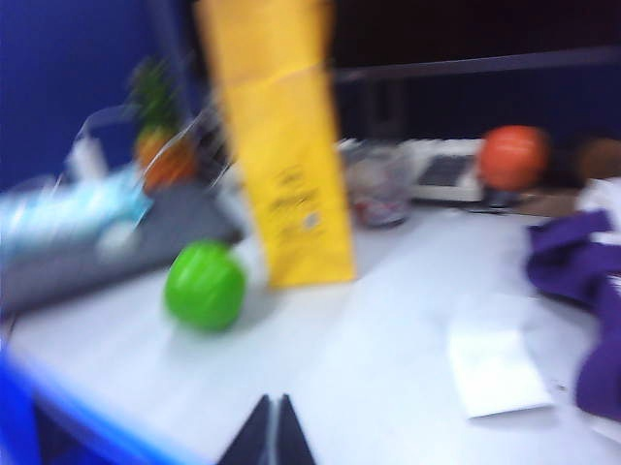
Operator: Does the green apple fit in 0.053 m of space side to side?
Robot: Nope.
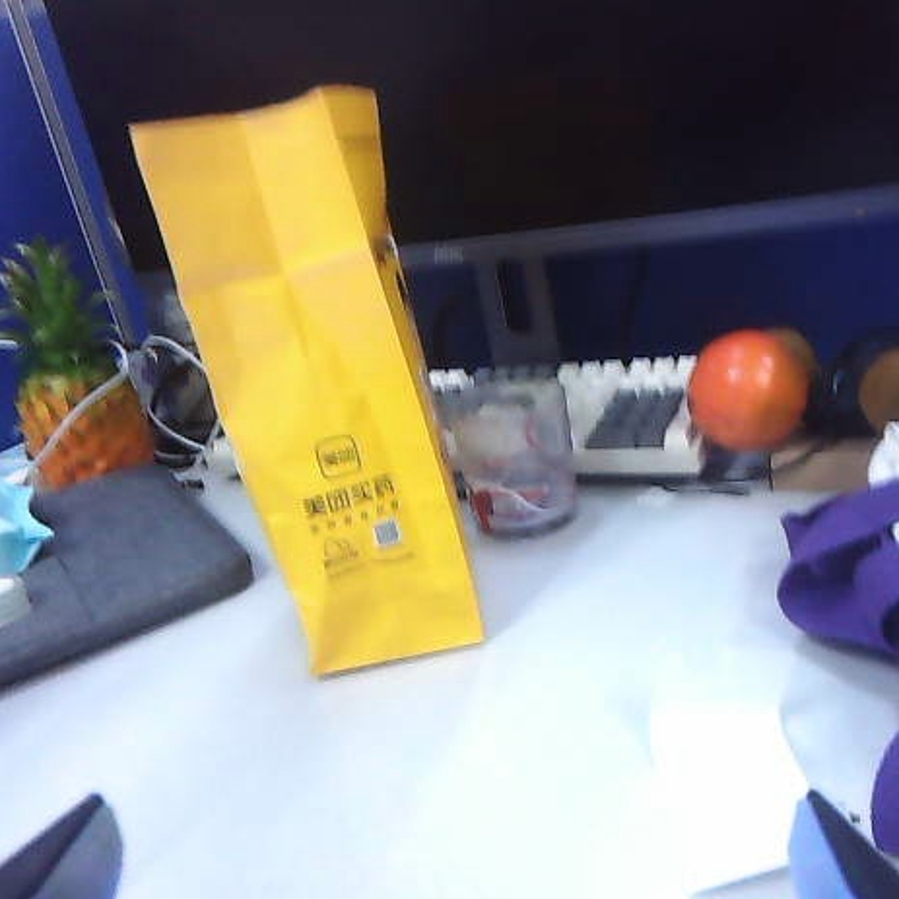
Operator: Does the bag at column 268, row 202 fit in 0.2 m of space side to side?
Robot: Yep.
